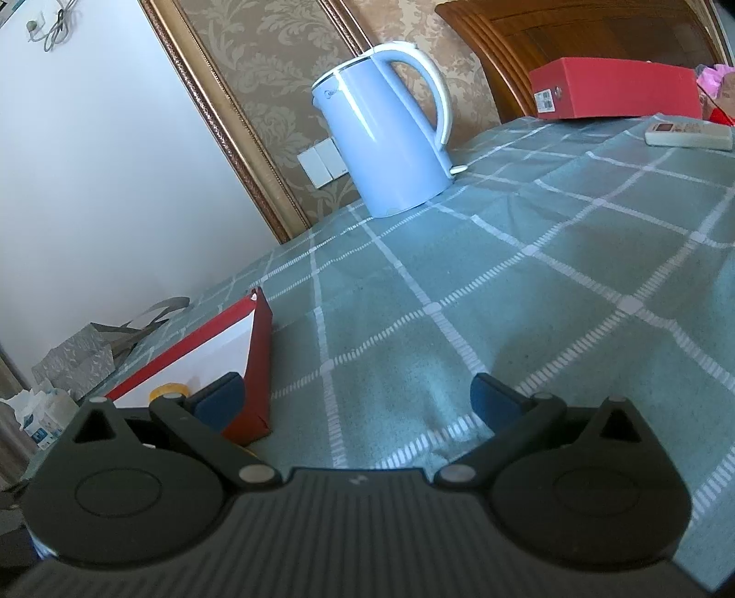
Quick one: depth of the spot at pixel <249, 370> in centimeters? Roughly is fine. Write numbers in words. twenty-three centimetres
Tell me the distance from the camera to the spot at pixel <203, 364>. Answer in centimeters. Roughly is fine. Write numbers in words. thirty-six centimetres
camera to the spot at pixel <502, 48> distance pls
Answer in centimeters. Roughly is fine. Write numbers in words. sixty-two centimetres
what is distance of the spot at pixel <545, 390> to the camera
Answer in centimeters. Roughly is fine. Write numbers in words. fourteen centimetres
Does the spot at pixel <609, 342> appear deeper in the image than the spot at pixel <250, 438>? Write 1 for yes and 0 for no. 0
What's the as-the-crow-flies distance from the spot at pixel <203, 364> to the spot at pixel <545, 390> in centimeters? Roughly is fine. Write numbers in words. thirty-four centimetres
